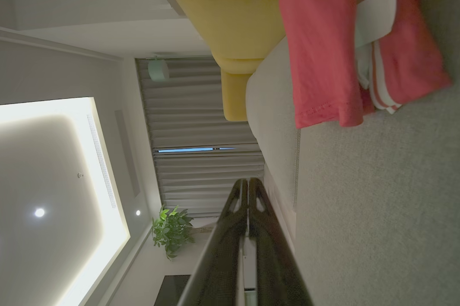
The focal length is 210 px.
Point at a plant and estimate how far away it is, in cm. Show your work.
Pixel: (171, 226)
Opposite edges: (154, 243), (188, 216)
Span in the image = √((188 - 154)² + (243 - 216)²) = 43 px
Actual span ≈ 67.2 cm
Depth = focal length × actual span / span in the image = 210 × 67.2 / 43 = 328.2 cm
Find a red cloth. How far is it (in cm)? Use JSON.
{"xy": [407, 73], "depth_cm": 11.5}
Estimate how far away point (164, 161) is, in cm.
396.4
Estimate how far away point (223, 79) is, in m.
2.667
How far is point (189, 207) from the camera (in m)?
4.311
